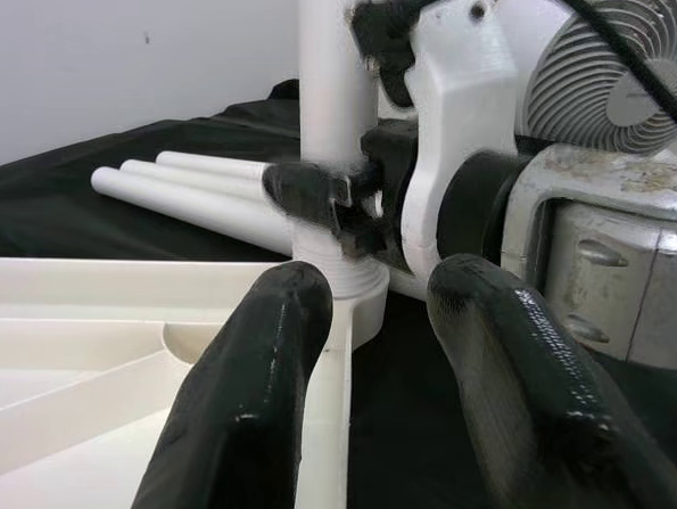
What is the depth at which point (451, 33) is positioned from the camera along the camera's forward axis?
0.147 meters

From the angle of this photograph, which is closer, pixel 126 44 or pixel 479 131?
pixel 479 131

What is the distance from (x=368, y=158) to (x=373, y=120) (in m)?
0.017

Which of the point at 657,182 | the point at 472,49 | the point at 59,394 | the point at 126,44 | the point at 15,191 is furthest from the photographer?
the point at 126,44

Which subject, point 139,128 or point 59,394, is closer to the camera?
point 59,394

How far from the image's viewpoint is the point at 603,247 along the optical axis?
11.7cm

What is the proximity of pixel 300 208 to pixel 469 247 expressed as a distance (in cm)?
7.9

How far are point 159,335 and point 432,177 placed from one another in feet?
0.503

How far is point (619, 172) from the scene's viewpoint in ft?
0.410

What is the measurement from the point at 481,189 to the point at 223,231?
0.229 meters

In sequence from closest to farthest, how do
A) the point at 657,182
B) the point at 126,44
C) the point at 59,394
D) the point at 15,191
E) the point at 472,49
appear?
1. the point at 657,182
2. the point at 472,49
3. the point at 59,394
4. the point at 15,191
5. the point at 126,44

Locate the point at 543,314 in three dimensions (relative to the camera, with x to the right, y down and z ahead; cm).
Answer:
(3.1, 0.9, 7.0)

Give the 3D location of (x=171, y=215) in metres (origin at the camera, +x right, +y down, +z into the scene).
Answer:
(-0.133, -0.031, 0.368)

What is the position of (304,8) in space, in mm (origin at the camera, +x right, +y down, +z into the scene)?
(-13, -97, 181)

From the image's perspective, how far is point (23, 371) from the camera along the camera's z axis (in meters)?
0.224

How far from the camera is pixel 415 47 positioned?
0.146 metres

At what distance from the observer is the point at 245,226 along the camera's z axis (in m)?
0.322

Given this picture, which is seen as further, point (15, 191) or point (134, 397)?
point (15, 191)

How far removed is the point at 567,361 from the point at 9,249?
0.370 m

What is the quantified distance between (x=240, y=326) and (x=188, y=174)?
0.380 metres

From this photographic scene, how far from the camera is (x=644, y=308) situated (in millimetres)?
116

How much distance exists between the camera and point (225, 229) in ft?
1.088

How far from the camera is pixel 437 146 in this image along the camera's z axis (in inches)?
5.97
